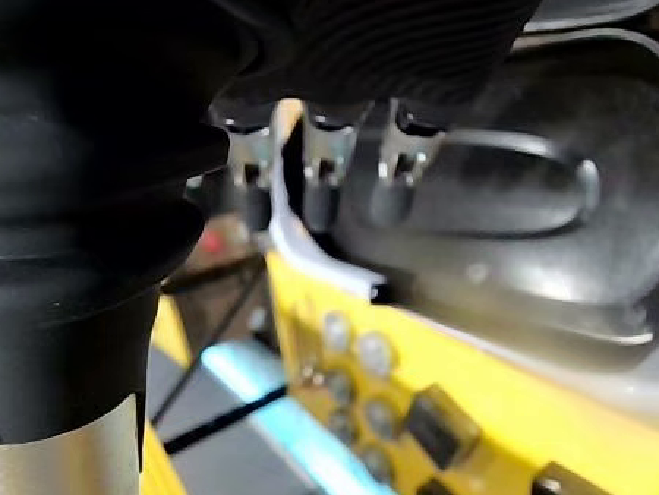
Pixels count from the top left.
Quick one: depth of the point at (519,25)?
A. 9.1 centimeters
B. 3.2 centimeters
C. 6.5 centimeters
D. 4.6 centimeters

A

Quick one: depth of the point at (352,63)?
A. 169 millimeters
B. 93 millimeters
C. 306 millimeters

B

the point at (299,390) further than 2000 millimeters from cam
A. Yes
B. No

B

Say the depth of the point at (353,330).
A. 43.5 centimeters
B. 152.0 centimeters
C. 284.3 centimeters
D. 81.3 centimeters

D

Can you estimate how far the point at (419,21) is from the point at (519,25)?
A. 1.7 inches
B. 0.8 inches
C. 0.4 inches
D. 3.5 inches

B

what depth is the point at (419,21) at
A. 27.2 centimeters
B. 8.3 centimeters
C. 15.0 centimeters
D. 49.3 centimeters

B

